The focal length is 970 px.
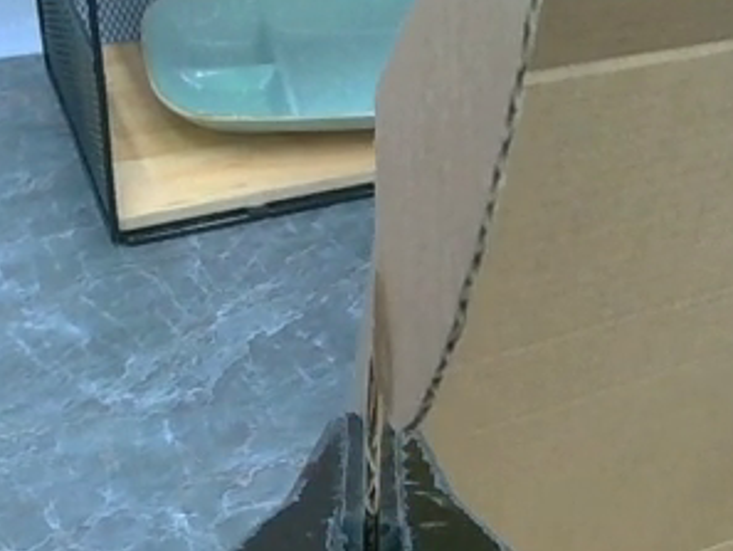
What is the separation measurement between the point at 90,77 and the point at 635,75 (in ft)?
0.98

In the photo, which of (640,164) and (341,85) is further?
(341,85)

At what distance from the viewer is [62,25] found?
0.46 metres

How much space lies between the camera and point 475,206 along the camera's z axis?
117 mm

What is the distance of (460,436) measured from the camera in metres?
0.20

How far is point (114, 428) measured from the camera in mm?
380

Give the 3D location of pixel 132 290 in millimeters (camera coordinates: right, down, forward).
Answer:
(-105, 7, 435)

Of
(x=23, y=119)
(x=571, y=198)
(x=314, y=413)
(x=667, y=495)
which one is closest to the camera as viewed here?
(x=571, y=198)

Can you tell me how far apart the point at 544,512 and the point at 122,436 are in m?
0.20

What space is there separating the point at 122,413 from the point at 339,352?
3.74 inches

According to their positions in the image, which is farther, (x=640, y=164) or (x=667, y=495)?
(x=667, y=495)

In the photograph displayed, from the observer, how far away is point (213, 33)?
1.770ft

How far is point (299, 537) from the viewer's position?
0.318ft

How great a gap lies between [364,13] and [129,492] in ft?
1.07

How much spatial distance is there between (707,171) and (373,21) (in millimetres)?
410

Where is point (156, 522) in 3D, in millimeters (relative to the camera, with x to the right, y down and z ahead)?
(-76, 90, 350)

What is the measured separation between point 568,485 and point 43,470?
214 mm

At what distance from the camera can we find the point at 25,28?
57.5 centimetres

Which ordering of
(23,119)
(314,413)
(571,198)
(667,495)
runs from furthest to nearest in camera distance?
(23,119) > (314,413) > (667,495) > (571,198)

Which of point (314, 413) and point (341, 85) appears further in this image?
point (341, 85)

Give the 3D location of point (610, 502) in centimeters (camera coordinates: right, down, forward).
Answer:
(6.4, 5.9, 24.8)

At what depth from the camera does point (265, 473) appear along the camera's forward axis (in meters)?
0.37

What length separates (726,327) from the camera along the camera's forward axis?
0.22 metres
